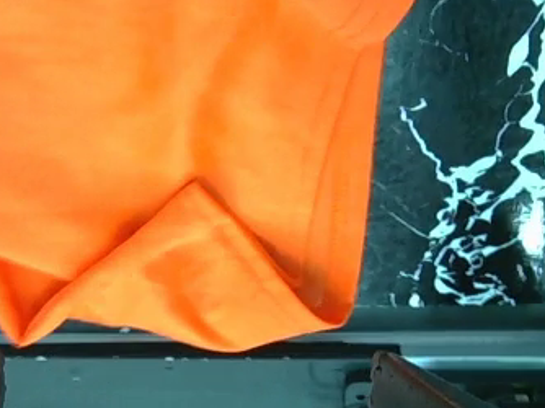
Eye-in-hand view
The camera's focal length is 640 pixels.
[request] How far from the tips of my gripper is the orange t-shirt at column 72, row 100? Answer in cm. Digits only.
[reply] 15.6
